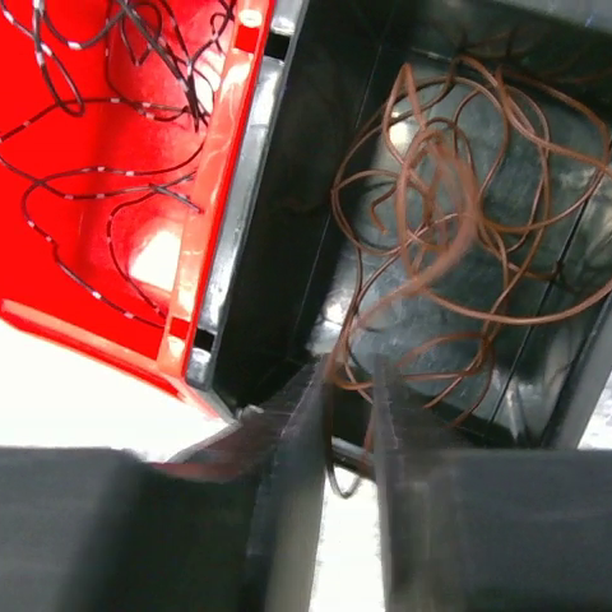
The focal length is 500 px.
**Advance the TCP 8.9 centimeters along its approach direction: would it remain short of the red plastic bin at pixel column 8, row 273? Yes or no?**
No.

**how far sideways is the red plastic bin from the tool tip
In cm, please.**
left by 15.4

